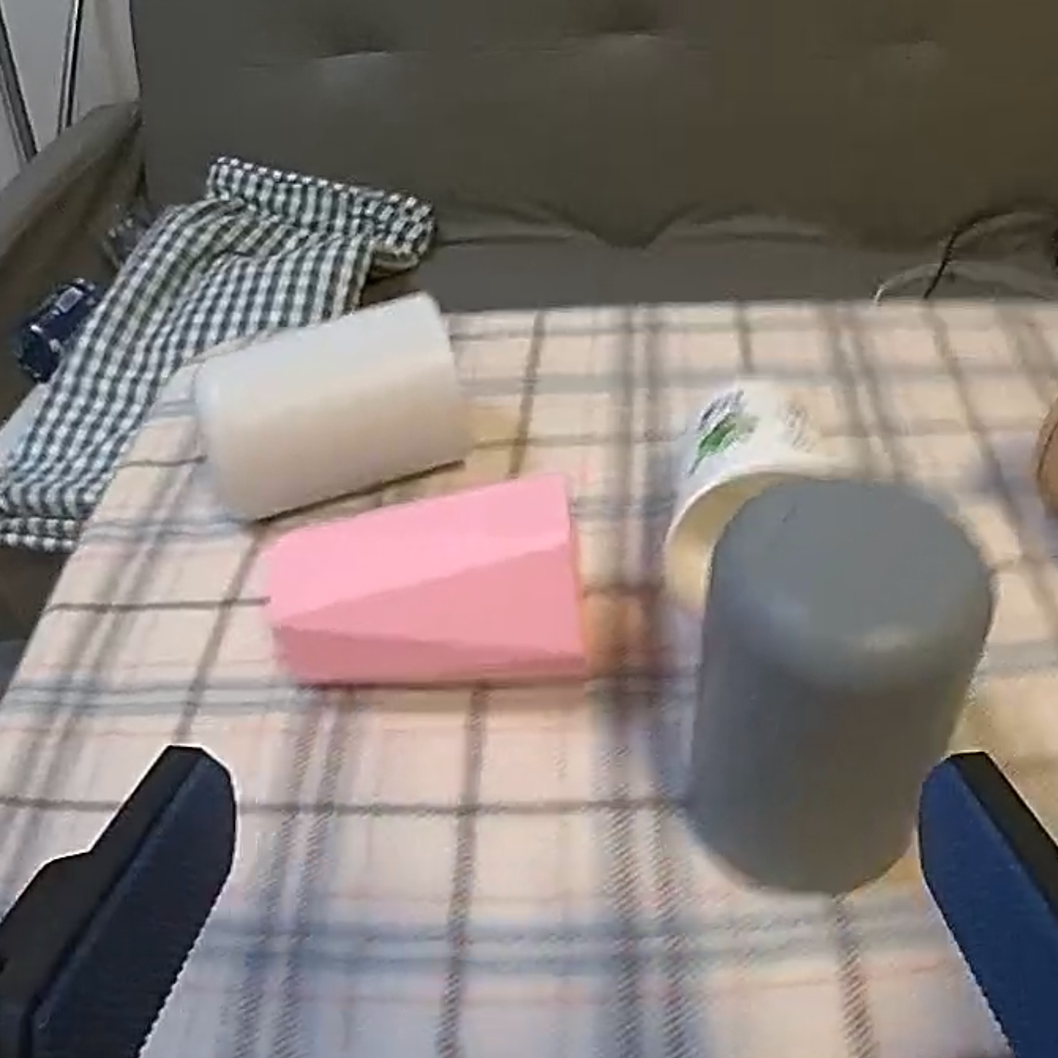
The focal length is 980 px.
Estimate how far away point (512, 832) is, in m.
0.273
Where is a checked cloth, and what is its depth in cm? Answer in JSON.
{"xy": [231, 285], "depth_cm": 86.8}
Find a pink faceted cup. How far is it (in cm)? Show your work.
Location: (438, 585)
Edges: (406, 502), (443, 688)
Size in pixels = √((443 − 406)² + (688 − 502)²) = 190 px
True size ≈ 5.9 cm
Depth = focal length × true size / size in pixels = 980 × 5.9 / 190 = 30.4 cm
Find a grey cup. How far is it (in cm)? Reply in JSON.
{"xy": [832, 675], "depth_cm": 19.7}
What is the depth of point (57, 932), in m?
0.071
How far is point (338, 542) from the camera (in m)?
0.296
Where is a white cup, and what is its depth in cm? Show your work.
Location: (329, 406)
Edges: (203, 448), (459, 372)
Size in pixels = √((459 − 203)² + (448 − 372)²) = 267 px
True size ≈ 10.2 cm
Depth = focal length × true size / size in pixels = 980 × 10.2 / 267 = 37.4 cm
